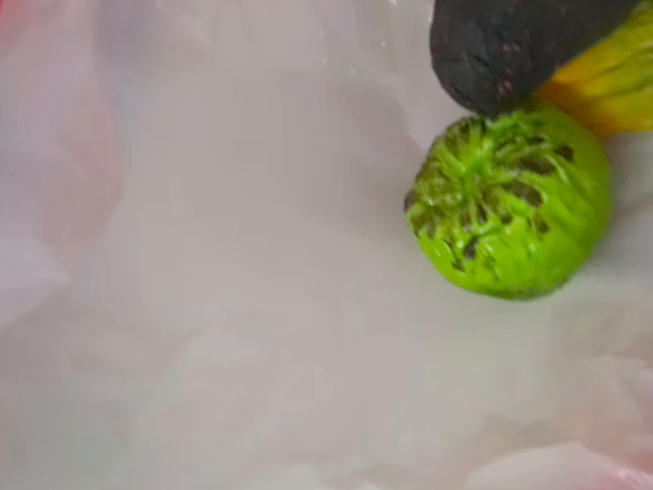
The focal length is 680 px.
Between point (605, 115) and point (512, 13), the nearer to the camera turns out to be point (512, 13).
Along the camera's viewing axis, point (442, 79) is 230 mm out.
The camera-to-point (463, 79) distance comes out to 224 mm.
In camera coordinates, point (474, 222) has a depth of 232 mm.
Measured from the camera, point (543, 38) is 213 mm away.
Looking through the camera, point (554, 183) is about 220 mm away.
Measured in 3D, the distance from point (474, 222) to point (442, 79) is 45 mm.
